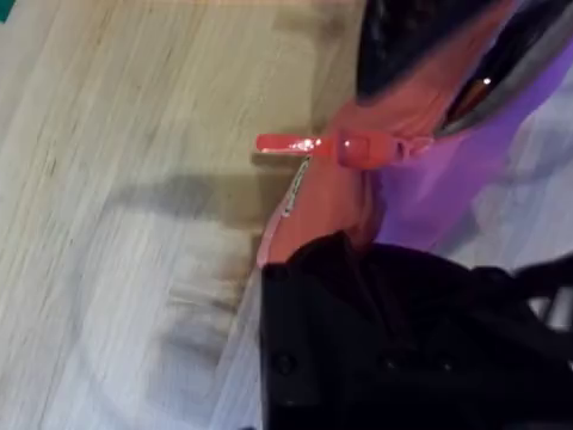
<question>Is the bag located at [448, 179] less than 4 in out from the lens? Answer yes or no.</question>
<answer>no</answer>
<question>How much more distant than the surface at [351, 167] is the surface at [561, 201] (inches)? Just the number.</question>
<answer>3.9</answer>
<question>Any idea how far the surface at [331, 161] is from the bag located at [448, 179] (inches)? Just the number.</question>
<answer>2.6</answer>
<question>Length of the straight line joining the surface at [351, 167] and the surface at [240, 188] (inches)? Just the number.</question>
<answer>4.1</answer>
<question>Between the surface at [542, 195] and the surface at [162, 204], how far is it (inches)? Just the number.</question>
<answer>9.7</answer>
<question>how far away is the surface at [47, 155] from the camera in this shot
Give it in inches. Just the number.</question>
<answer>10.8</answer>
